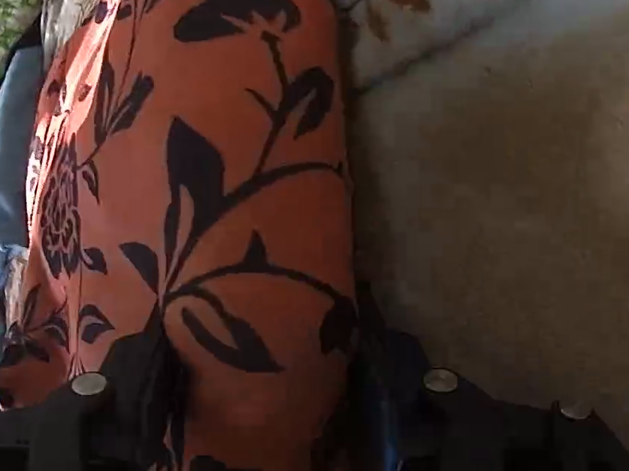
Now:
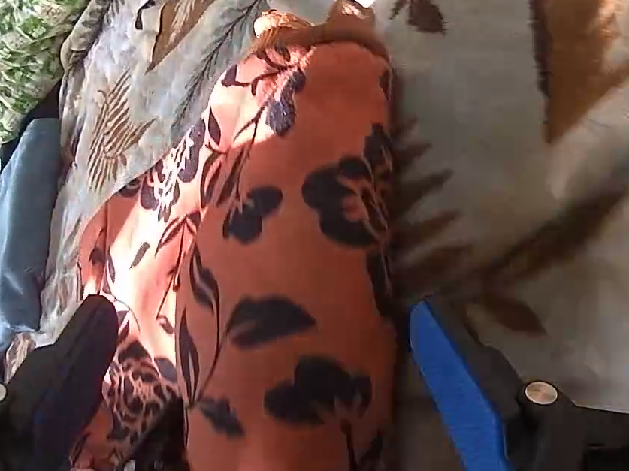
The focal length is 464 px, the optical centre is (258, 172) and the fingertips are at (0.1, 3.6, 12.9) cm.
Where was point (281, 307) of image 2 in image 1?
out of view
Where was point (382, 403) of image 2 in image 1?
[320, 42]
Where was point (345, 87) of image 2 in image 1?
out of view
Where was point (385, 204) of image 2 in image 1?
out of view
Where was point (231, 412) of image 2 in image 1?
[141, 82]
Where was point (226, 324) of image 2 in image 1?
[142, 7]
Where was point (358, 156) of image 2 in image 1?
out of view
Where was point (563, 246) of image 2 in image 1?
out of view
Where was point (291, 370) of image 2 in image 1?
out of view
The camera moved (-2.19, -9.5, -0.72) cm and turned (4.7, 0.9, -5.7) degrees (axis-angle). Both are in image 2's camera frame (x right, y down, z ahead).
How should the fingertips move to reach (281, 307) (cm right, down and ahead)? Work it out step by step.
Match in image 1: out of view, so can't triangulate
Depth ≈ 13.8 cm
Right of the camera = (x - centre x) · depth / focal length = (281 - 258) · 13.8 / 464 = 0.7 cm
Down from the camera = (y - centre y) · depth / focal length = (307 - 172) · 13.8 / 464 = 4.0 cm
From the fingertips = (right, down, depth) - fingertips = (0.7, 4.0, 13.8) - (0.1, 3.6, 12.9) = (0.6, 0.4, 0.9) cm
Between the fingers? maybe
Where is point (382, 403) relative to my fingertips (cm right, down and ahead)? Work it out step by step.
Match in image 1: (320, 42)
Lens distortion: too large to triangulate
Depth ≈ 13.4 cm
Right of the camera ≈ 4.0 cm
Down from the camera ≈ 7.5 cm
From the fingertips = (right, down, depth) - fingertips = (4.0, 7.5, 13.4) - (0.1, 3.6, 12.9) = (3.9, 3.9, 0.5) cm
Between the fingers? no
